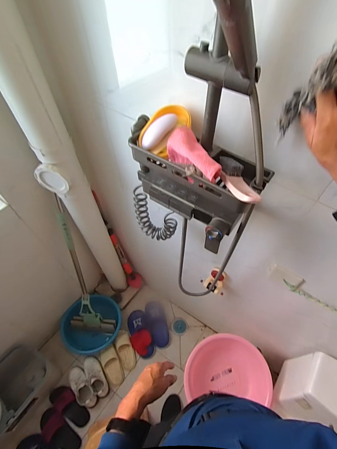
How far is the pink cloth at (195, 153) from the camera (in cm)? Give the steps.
Edges: (167, 141), (221, 168)
Physical span across the line of sight ~ 11.3 cm
Span in pixels = sqrt((221 - 167)**2 + (168 - 141)**2) = 60 px
Focal length ~ 230 px
Depth = focal length * physical span / span in pixels = 230 * 11.3 / 60 = 43.3 cm
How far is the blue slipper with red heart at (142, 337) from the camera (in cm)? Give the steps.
Edges: (134, 310), (147, 358)
Physical span across the line of sight ~ 30.6 cm
Span in pixels = sqrt((147 - 134)**2 + (358 - 310)**2) = 50 px
Depth = focal length * physical span / span in pixels = 230 * 30.6 / 50 = 140.8 cm
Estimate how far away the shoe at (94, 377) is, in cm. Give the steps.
Edges: (88, 356), (104, 397)
Physical span across the line of sight ~ 24.0 cm
Span in pixels = sqrt((104 - 88)**2 + (397 - 356)**2) = 44 px
Depth = focal length * physical span / span in pixels = 230 * 24.0 / 44 = 125.5 cm
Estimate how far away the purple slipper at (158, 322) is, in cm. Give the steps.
Edges: (151, 301), (163, 348)
Physical span across the line of sight ~ 30.7 cm
Span in pixels = sqrt((163 - 151)**2 + (348 - 301)**2) = 49 px
Depth = focal length * physical span / span in pixels = 230 * 30.7 / 49 = 144.1 cm
